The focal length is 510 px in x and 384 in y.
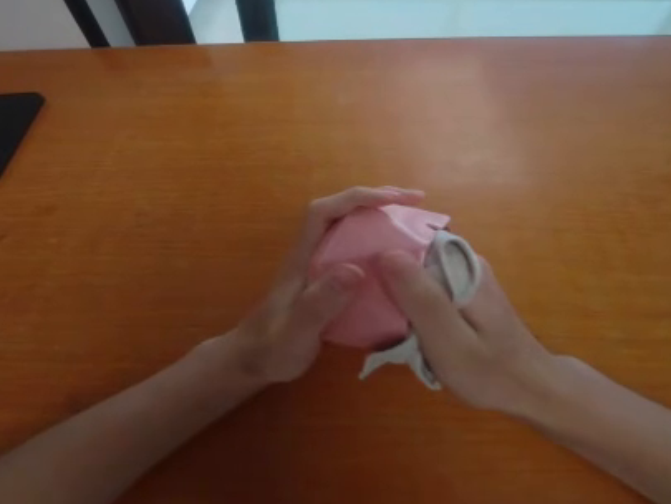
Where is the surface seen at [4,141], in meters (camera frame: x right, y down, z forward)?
(-0.357, -0.150, 0.514)

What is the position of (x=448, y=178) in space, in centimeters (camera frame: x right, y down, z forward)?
(10.4, -8.7, 46.8)

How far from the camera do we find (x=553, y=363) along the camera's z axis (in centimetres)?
30.2

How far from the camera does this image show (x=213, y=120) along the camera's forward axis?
0.513m

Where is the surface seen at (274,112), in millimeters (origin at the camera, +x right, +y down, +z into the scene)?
(-65, -192, 515)

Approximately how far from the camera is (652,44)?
591 millimetres

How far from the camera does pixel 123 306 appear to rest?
42.7cm

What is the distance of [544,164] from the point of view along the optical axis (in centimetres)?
47.2

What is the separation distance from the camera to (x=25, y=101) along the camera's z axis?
0.539 metres

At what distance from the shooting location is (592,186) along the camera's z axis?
0.459 meters

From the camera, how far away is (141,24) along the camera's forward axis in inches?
25.58

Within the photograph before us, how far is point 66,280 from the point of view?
440mm
